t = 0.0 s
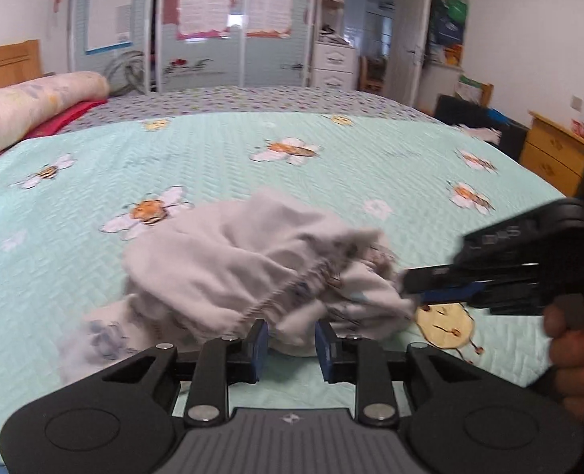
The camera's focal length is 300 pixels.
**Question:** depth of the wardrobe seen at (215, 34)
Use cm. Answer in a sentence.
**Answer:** The depth is 193.4 centimeters.

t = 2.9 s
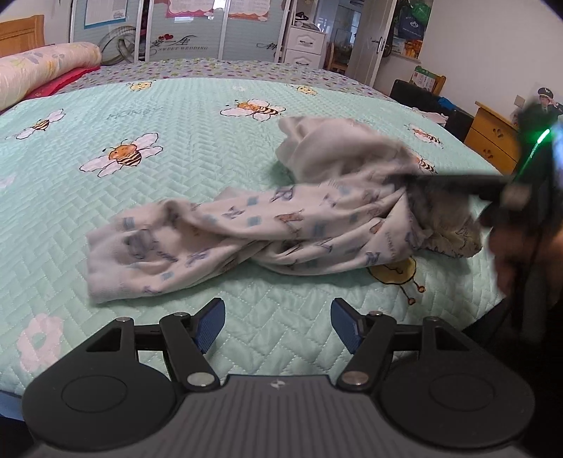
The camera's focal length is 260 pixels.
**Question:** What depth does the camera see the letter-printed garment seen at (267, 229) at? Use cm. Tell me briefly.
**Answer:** 18.6 centimeters from the camera.

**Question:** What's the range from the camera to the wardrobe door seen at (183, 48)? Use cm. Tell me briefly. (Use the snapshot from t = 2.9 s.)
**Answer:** 177.1 centimeters, roughly.

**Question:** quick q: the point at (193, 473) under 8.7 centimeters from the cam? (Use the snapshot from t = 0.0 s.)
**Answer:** Yep

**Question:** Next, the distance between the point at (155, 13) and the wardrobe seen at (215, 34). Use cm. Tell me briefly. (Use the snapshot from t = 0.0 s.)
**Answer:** About 55.6 centimeters, straight-line.

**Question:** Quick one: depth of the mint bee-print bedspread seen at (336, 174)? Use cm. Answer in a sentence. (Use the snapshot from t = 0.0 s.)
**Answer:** I'd say 51.7 centimeters.

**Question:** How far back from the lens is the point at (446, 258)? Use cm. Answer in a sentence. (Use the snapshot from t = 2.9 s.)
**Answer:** It's 28.4 centimeters away.

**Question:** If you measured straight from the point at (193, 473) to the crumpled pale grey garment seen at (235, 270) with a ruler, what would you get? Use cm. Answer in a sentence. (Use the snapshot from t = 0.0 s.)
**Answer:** The distance is about 15.0 centimeters.

